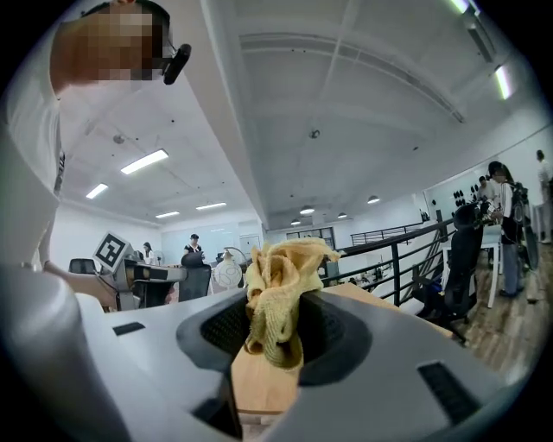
What's the distance between the surface at (285, 170) and the surface at (290, 231)?
A: 444 centimetres
B: 202 centimetres
A: 444 centimetres
Which is farther from the spot the photo was taken from, the surface at (244, 234) or the surface at (362, 173)?
A: the surface at (244, 234)
B: the surface at (362, 173)
A: the surface at (244, 234)
How far away does the surface at (188, 130) sit from the point where this was shot?
A: 837 centimetres
B: 530 centimetres
C: 213 centimetres
D: 336 centimetres
C: 213 centimetres
i need the depth for the surface at (279, 113)
A: 961 centimetres
B: 208 centimetres
C: 447 centimetres
D: 2067 centimetres
B: 208 centimetres
How big is the depth gap between the surface at (290, 231) and the surface at (285, 170)?
A: 175 centimetres
B: 382 centimetres
B: 382 centimetres
How far away does the surface at (305, 230) sit from the point where this was shot?
A: 1668 centimetres
B: 780 centimetres
C: 3568 centimetres
B: 780 centimetres
In the actual world, the surface at (362, 173) is how far from the surface at (279, 113)?
A: 627 centimetres
B: 394 centimetres
B: 394 centimetres
